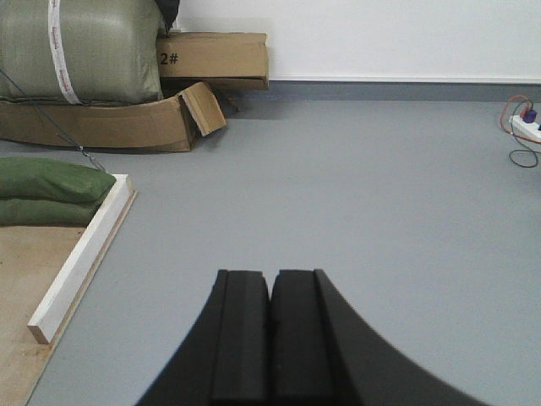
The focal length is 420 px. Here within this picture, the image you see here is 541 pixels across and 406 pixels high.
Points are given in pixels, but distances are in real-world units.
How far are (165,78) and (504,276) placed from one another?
5.245 feet

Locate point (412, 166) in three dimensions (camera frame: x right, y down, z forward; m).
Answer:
(0.607, -0.103, 1.797)

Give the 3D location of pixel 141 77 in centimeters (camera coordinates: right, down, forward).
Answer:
(-52.2, -46.0, 171.4)

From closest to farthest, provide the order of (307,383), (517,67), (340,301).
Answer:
(307,383)
(340,301)
(517,67)

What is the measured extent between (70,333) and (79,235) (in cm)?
39.8

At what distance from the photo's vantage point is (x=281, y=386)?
9.1 cm

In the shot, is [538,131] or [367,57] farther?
[367,57]

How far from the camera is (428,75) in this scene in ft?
7.30

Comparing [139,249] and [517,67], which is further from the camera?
[517,67]

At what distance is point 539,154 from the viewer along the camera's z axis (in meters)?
1.85

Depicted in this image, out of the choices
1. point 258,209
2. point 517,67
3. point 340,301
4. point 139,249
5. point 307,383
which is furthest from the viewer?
point 517,67

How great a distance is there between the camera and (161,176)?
5.840 ft

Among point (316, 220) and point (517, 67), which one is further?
point (517, 67)

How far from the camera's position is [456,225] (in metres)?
1.50

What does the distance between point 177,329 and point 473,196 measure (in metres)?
1.19

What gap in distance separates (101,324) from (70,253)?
24.4 centimetres

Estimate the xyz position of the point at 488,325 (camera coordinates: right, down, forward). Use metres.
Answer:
(0.604, 0.374, 1.170)

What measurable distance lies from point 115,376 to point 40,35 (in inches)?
52.22

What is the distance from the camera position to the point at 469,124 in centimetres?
207.6

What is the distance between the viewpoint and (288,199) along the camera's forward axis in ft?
5.36

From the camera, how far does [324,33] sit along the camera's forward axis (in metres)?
2.14

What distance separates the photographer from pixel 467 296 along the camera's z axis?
125.0 cm

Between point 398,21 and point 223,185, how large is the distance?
1.21 m
